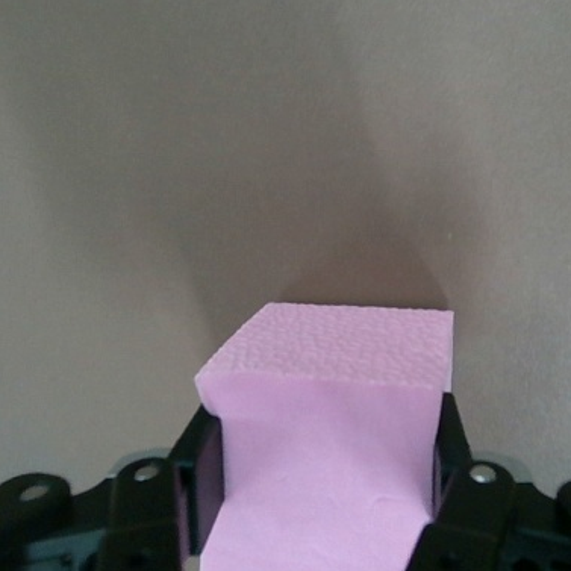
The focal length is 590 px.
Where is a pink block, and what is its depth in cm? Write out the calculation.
Pixel: (323, 393)
Opposite edges: (224, 440), (433, 440)
Size in the image = 433 - 224 = 209 px
True size ≈ 4.9 cm
Distance = focal length · true size / size in the image = 590 · 4.9 / 209 = 13.8 cm
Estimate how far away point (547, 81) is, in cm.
17.5
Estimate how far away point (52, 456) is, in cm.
21.3
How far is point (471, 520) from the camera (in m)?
0.097
